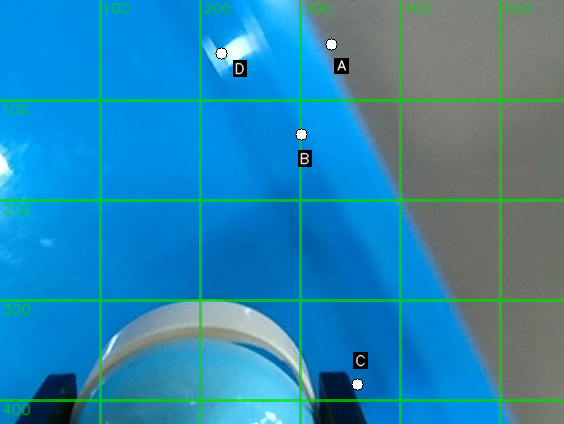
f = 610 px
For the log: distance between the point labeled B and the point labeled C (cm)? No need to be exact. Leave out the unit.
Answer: 9
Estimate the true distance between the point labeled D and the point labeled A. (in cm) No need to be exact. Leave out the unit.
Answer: 3
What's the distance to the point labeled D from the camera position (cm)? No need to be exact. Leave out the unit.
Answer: 18
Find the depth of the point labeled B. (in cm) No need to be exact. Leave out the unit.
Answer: 15
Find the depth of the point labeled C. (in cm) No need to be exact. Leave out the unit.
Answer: 20
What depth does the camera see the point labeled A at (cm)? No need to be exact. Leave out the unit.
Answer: 18
